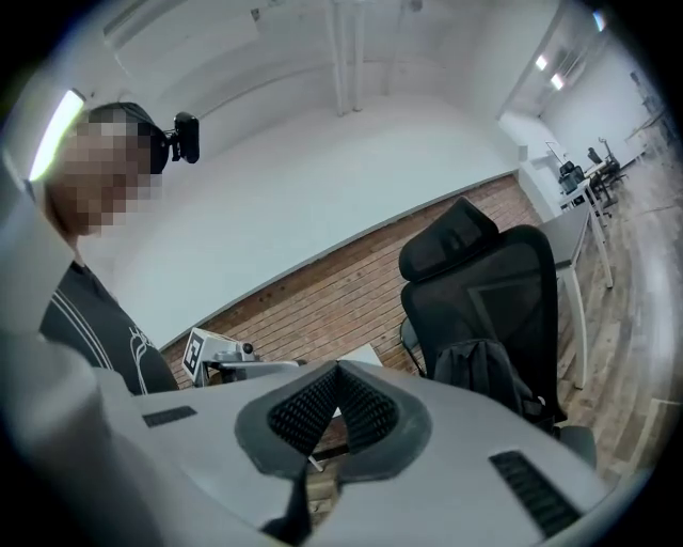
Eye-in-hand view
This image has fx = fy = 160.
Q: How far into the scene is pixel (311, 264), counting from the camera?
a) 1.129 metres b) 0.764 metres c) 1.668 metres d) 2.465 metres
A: a
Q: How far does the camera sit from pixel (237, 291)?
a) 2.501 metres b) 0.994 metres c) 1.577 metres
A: b
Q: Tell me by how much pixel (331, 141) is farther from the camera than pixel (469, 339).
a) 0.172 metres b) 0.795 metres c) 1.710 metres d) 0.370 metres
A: b
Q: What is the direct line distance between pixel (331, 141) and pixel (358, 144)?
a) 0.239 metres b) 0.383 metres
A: a
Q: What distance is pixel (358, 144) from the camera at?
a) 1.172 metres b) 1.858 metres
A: a
